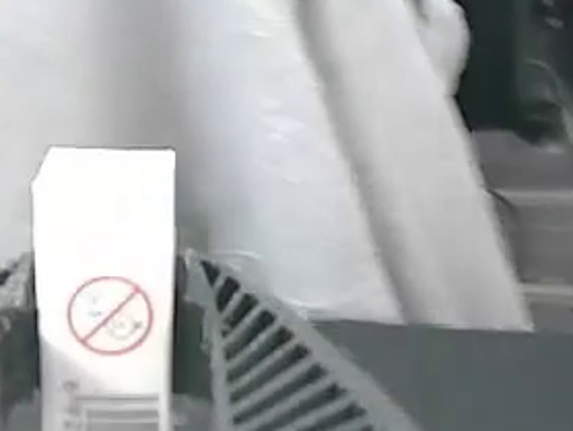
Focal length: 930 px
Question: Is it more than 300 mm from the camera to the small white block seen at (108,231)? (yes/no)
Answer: No

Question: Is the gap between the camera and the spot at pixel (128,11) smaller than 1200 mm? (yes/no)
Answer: Yes

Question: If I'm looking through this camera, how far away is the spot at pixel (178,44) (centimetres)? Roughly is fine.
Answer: Roughly 52 cm

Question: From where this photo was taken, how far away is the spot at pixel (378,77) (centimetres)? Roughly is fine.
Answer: Roughly 56 cm

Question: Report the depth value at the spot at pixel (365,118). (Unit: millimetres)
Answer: Roughly 563 mm

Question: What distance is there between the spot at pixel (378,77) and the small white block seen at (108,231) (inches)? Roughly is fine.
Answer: Roughly 18 in

